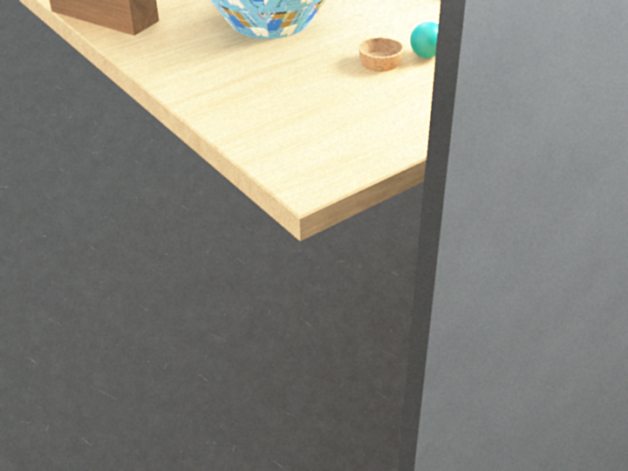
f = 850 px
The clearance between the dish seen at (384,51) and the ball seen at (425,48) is 1.0 cm.
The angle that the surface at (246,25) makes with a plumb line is 34°.
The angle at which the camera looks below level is 39°.
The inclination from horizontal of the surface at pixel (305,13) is 56°.
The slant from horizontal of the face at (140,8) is 90°.
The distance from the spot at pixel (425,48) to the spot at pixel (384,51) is 5.4 cm.
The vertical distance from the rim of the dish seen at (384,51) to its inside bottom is 1.7 cm.
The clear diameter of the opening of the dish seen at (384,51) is 4.8 cm.
